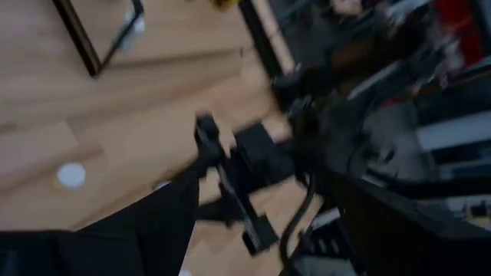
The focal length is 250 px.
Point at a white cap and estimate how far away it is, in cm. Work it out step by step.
Pixel: (70, 175)
Edges: (71, 162), (71, 188)
Size in pixels = 188 - 162 = 26 px
True size ≈ 2.9 cm
Depth = focal length * true size / size in pixels = 250 * 2.9 / 26 = 27.9 cm
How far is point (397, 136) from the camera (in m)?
4.85
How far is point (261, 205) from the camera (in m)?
0.59
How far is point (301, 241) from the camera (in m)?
0.66
